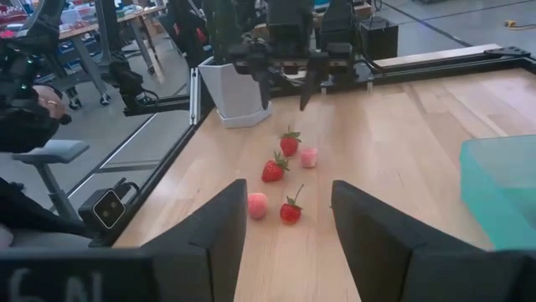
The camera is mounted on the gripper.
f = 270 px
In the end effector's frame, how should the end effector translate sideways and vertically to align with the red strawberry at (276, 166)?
To center the red strawberry at (276, 166) on the tool axis, the gripper moves 0.1 inches right and 4.5 inches down.
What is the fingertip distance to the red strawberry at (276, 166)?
From the fingertips, the distance to the red strawberry at (276, 166) comes to 12.3 inches.
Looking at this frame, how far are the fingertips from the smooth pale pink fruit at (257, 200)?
From the end effector fingertips to the smooth pale pink fruit at (257, 200) it is 10.1 inches.
